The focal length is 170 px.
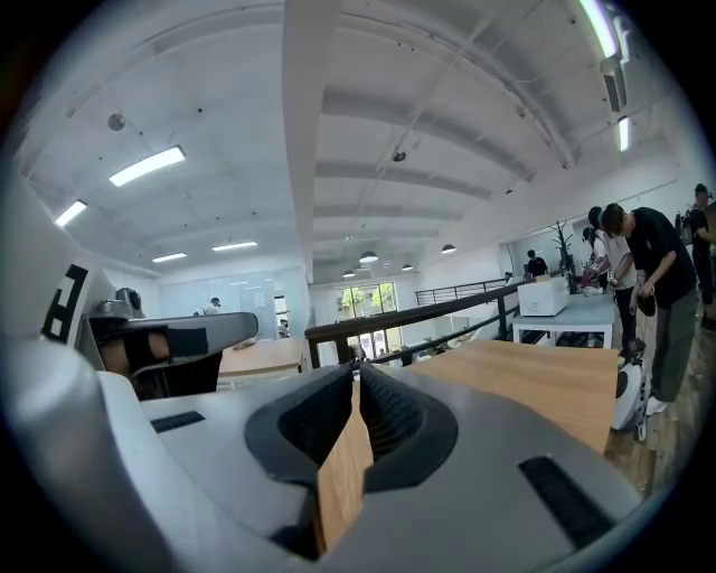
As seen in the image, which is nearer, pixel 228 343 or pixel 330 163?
pixel 228 343

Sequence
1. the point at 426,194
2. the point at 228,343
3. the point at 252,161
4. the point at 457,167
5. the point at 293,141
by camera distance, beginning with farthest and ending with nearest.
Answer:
the point at 426,194 > the point at 457,167 > the point at 252,161 > the point at 293,141 > the point at 228,343

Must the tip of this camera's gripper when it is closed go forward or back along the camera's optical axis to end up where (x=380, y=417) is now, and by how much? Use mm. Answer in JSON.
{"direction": "back", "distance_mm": 30}

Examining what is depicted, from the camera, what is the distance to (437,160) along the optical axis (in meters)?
2.44

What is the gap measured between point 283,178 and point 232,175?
2.726 feet

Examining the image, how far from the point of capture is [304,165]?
100.6 cm

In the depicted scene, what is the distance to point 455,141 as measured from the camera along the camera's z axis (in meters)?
1.92

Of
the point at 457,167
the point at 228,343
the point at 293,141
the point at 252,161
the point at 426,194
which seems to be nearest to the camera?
the point at 228,343

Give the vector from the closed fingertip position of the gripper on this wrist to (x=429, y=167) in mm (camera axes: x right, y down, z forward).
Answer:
(1299, -2218, 2520)

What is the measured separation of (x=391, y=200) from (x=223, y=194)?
10.984 ft

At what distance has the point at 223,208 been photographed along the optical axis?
2575 millimetres

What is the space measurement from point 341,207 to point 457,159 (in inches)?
98.31

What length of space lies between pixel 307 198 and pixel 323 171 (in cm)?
157.1

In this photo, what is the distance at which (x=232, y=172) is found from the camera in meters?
1.95

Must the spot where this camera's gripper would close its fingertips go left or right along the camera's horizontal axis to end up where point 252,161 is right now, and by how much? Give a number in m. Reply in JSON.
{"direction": "left", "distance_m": 1.548}

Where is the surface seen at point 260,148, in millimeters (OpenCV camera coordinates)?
(-1348, -1856, 1733)

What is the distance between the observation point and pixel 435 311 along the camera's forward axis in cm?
91.9

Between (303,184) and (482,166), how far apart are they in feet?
11.43

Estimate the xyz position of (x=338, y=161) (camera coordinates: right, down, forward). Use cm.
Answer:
(-33.2, -197.2, 235.7)

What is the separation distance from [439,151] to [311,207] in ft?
7.89

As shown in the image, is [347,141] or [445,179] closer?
[347,141]

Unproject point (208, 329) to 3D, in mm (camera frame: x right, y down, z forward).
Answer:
(-100, 30, 88)

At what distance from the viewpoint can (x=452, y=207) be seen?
3.93 meters

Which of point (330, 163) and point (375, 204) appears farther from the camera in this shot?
point (375, 204)

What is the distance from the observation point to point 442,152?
2.26 m

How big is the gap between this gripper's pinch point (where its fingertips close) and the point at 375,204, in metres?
3.96

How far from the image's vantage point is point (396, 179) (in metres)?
2.81
